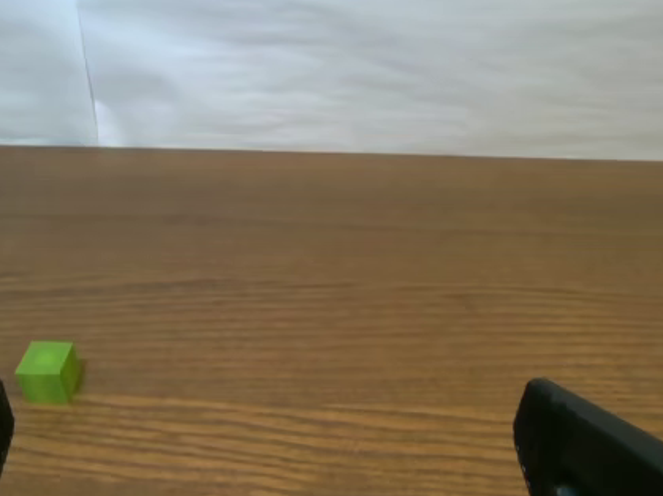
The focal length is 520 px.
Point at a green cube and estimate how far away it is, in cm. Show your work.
Location: (49, 365)
Opposite edges: (16, 372), (79, 372)
Apparent size = 79 - 16 = 63 px
Actual size ≈ 3.6 cm
Distance = focal length · actual size / apparent size = 520 · 3.6 / 63 = 29.7 cm
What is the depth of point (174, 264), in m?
0.44
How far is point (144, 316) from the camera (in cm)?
38.0
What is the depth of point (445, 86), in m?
0.59
